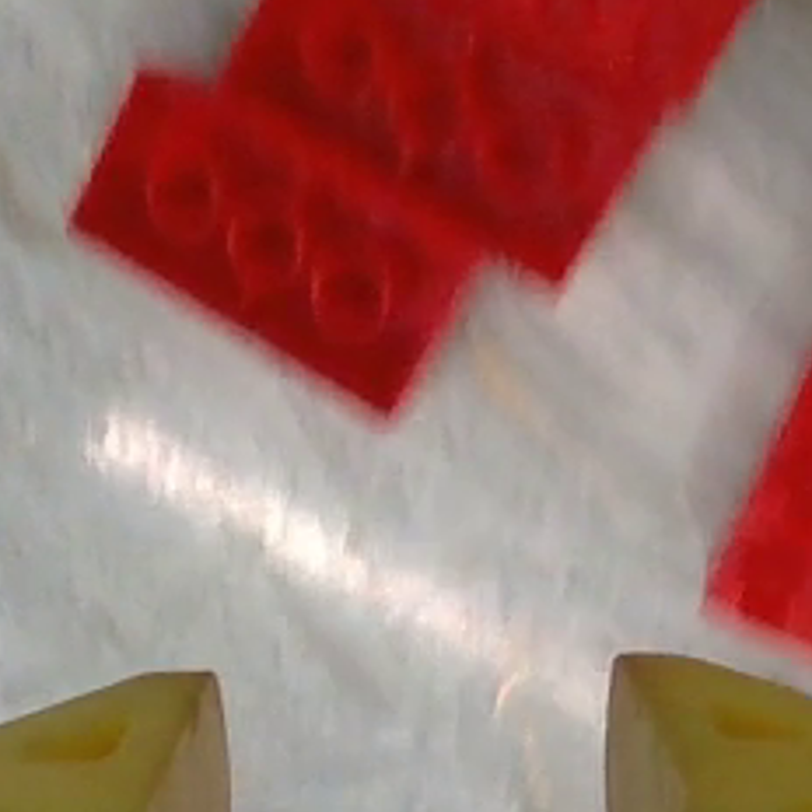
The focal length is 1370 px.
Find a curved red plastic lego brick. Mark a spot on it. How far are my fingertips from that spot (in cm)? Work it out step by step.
Where the fingertips would meet: at (419, 729), depth ≈ 9.3 cm
Curved red plastic lego brick: at (519, 148), depth ≈ 20.9 cm
Forward = object depth − fingertip depth = 20.9 − 9.3 = 11.6 cm
Right of the fingertips ≈ 1.7 cm
Down from the fingertips ≈ -4.5 cm
Total distance = √(forward² + right² + down²) = √(11.6² + 1.7² + (-4.5)²) = 12.6 cm
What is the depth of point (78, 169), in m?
0.25
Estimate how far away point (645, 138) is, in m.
0.20
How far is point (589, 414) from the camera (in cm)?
23.0
